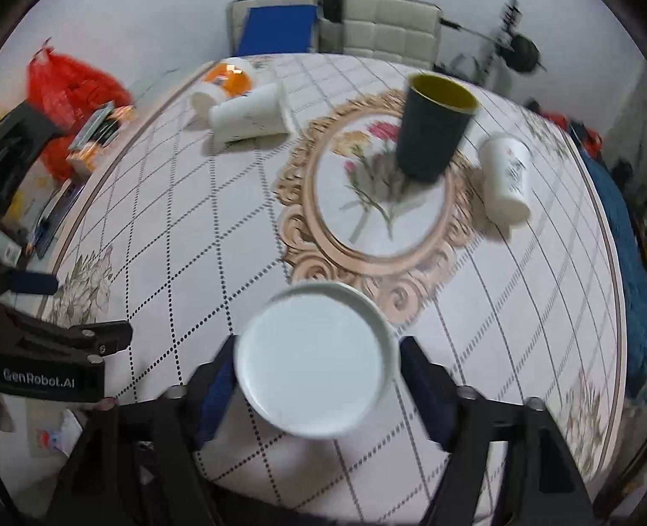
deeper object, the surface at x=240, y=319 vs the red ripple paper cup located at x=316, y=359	The surface at x=240, y=319.
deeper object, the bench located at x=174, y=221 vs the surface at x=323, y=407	The bench located at x=174, y=221.
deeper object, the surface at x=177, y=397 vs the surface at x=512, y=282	The surface at x=512, y=282.
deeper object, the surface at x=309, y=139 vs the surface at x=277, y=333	The surface at x=309, y=139.
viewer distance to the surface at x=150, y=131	282 millimetres.
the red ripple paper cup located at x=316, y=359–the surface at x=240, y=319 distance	101 millimetres.
